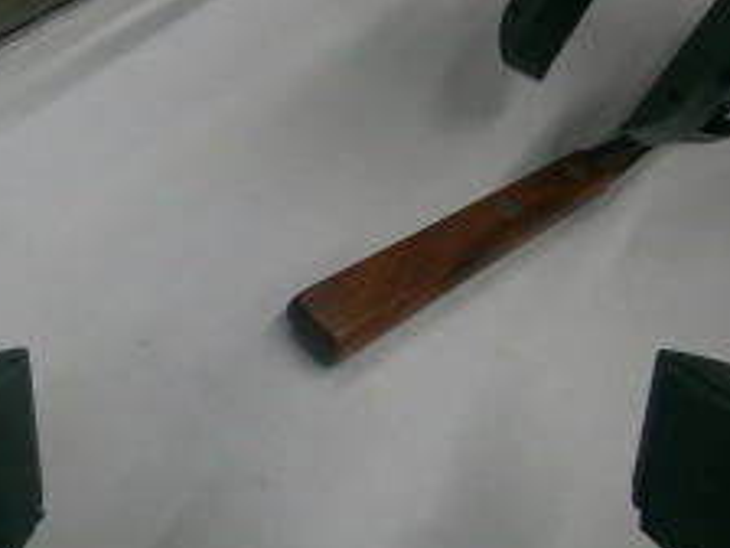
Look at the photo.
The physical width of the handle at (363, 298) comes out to 1.4 cm.
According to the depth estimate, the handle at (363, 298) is 15.4 cm from the camera.
